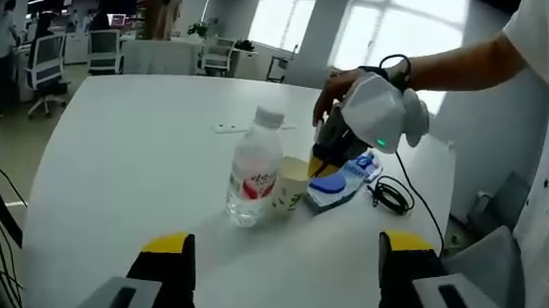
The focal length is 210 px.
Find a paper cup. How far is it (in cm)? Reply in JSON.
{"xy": [291, 185], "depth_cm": 29.9}
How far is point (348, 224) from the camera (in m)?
0.357
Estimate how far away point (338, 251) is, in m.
0.294
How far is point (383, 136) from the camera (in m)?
0.198
